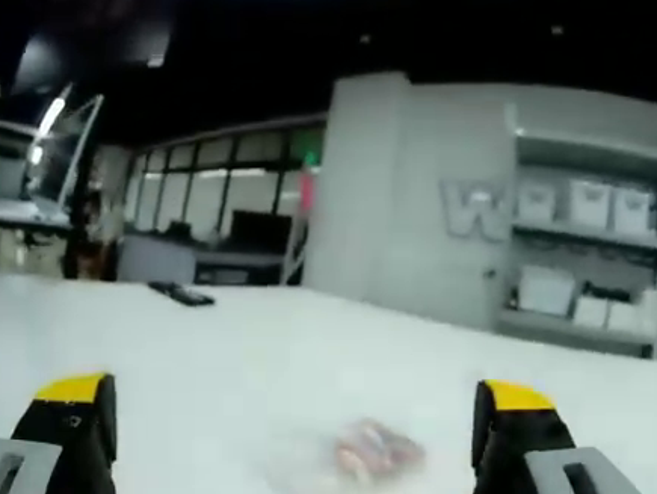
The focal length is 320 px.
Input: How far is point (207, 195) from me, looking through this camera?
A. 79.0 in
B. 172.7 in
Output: B
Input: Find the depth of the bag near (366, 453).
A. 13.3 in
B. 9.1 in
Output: B
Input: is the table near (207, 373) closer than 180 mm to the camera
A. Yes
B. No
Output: B
